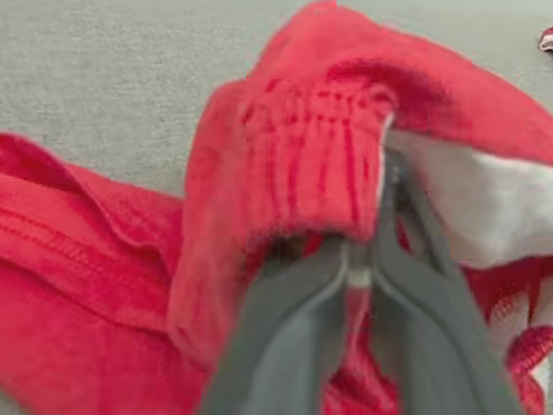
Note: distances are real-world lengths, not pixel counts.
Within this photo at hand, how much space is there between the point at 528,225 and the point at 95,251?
13.9 cm

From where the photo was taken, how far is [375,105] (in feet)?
0.308

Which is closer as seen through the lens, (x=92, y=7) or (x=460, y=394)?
(x=460, y=394)

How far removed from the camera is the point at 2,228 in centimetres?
21.3

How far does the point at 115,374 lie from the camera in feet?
0.654

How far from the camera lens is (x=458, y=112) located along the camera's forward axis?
10.8cm

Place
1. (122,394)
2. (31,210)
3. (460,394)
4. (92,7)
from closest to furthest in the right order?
(460,394)
(122,394)
(31,210)
(92,7)

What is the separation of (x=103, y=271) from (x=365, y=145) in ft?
0.471

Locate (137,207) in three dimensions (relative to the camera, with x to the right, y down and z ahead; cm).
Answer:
(-4.5, -0.1, 23.0)

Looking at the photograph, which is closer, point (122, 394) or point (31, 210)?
point (122, 394)

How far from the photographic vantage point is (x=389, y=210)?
89mm

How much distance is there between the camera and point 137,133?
0.289 metres

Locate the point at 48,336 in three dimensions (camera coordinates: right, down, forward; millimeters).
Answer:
(-63, 35, 201)

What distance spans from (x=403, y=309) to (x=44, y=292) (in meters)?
0.156

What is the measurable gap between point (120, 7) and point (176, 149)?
0.426 ft

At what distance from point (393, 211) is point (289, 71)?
0.085 feet

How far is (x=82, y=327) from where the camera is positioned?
0.675 feet

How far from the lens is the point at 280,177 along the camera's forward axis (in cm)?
8.5

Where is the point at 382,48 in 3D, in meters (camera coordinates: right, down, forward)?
(0.016, -0.024, 0.101)

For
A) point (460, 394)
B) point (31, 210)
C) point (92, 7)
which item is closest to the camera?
point (460, 394)

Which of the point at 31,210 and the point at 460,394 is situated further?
the point at 31,210

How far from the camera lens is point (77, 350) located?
0.201m

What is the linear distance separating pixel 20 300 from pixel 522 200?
0.483 feet
